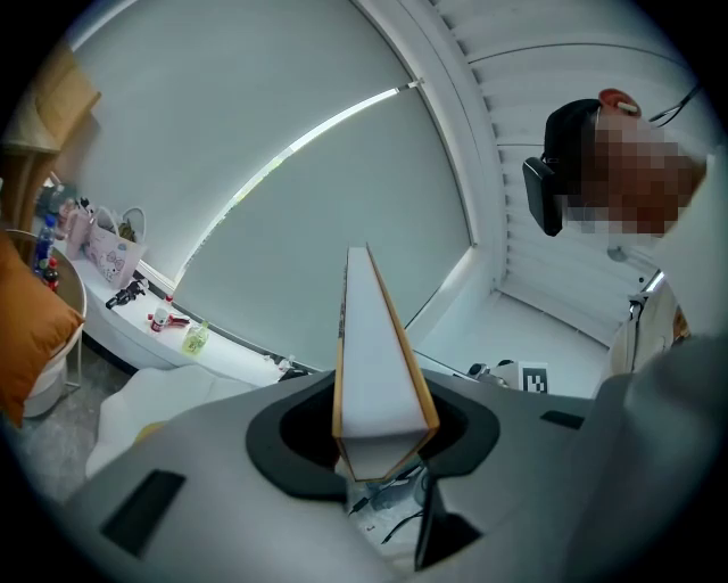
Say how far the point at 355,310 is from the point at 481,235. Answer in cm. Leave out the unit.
213.0
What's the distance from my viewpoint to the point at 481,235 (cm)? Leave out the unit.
168.6
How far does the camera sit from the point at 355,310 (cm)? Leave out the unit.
11.1
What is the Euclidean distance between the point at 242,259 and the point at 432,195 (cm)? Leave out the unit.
133.8
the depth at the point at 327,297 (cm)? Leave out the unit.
108.6
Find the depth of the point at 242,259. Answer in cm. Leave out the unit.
74.0
